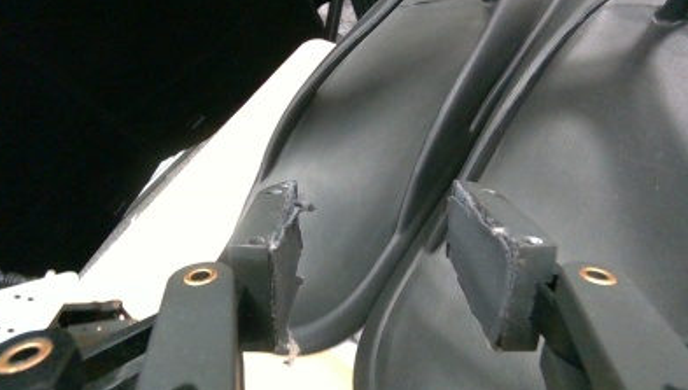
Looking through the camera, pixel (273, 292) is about 75mm away.
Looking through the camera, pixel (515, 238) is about 72mm away.
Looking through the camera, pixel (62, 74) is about 957mm away.
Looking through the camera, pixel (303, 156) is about 226mm away.
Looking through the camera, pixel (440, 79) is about 202mm away.
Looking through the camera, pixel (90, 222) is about 1216mm away.
